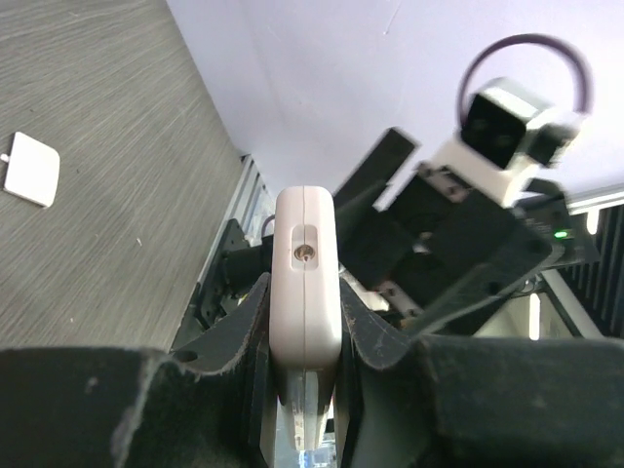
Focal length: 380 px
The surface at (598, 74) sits 0.645 m from the camera.
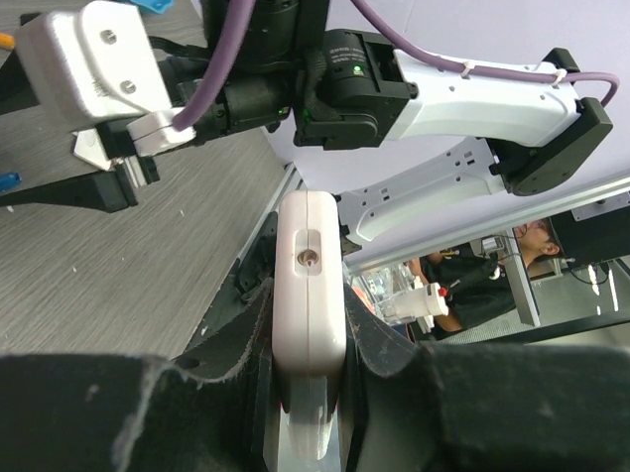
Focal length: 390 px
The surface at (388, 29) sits 0.286 m from the camera.
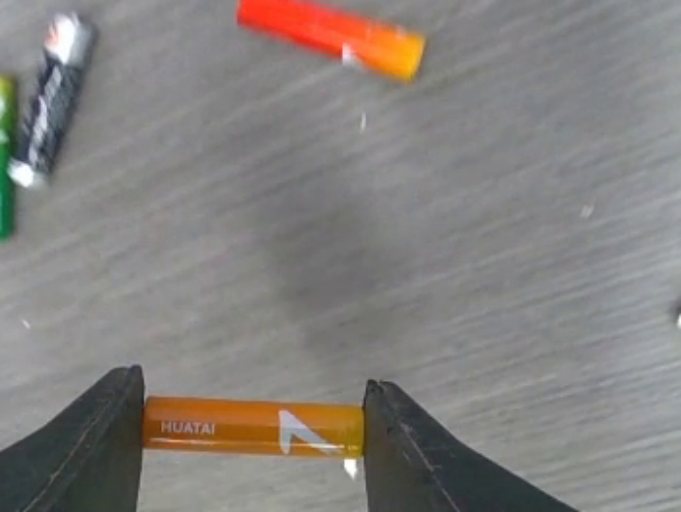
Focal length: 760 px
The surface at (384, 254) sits 0.181 m from the camera.
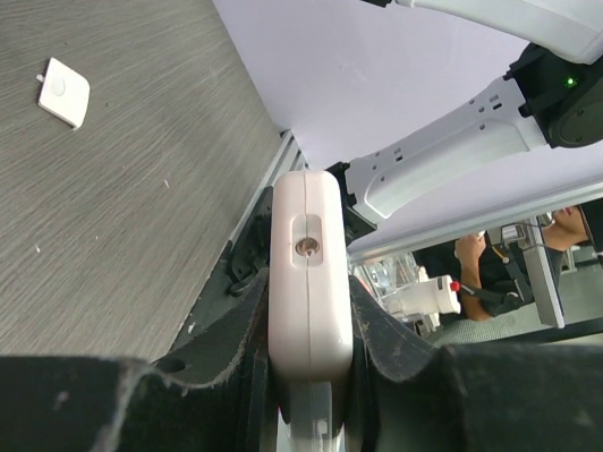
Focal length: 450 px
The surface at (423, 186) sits 0.457 m from the camera.
